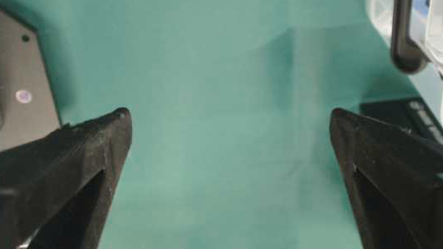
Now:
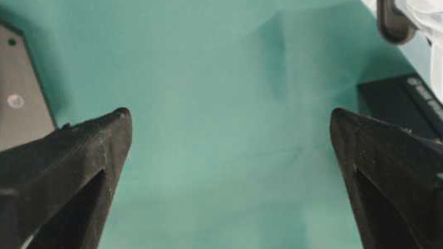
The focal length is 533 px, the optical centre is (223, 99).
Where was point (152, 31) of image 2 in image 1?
[164, 37]
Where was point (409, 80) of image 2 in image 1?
[412, 104]
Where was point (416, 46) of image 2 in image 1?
[428, 78]
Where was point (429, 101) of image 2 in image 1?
[430, 127]
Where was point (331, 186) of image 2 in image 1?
[326, 200]
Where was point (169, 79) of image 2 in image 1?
[176, 85]
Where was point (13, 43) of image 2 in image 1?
[27, 39]
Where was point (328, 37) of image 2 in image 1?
[336, 55]
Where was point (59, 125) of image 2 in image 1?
[62, 124]
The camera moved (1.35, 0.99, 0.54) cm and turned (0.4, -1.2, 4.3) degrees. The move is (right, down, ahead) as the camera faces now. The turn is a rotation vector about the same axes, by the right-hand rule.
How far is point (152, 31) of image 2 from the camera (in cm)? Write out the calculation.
Match in image 1: (164, 37)
Lens distortion: small
With the camera's turn undone = (164, 37) rotated by (-0.4, 1.2, -4.3) degrees = (171, 45)
Shift in x = 171 - 152 = 19 px
Pixels from centre = 171 - 223 = -52 px
Depth = (focal length * move right - pixels from centre * move ahead) / shift = (533 * 1.35 - (-52) * 0.54) / 19 = (719.55 - (-28.08)) / 19 = 747.63 / 19 = 39.3 cm
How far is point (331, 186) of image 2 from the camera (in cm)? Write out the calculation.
Match in image 1: (326, 200)
Lens distortion: small
With the camera's turn undone = (326, 200) rotated by (-0.4, 1.2, -4.3) degrees = (345, 196)
Shift in x = 345 - 331 = 14 px
Pixels from centre = 345 - 223 = 122 px
Depth = (focal length * move right - pixels from centre * move ahead) / shift = (533 * 1.35 - 122 * 0.54) / 14 = (719.55 - 65.88) / 14 = 653.67 / 14 = 46.7 cm
